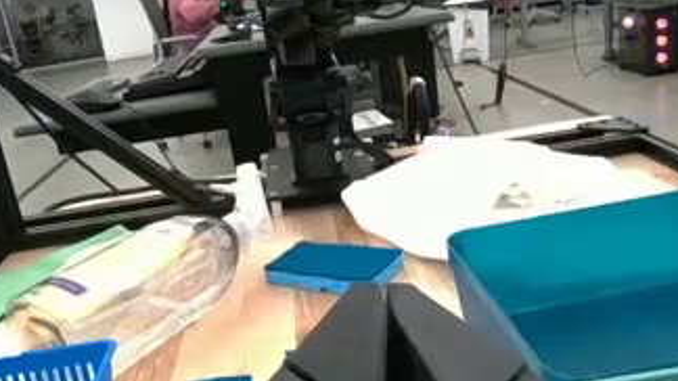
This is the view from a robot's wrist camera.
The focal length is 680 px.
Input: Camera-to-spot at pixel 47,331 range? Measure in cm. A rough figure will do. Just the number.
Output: 45
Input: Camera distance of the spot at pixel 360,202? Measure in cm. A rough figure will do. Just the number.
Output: 71
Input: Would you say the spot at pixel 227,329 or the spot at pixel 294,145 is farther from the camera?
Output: spot at pixel 294,145
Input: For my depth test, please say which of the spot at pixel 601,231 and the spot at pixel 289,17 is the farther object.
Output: spot at pixel 289,17
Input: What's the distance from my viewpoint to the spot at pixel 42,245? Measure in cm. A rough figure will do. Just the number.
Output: 78
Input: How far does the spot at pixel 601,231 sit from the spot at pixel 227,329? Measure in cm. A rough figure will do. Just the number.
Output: 29
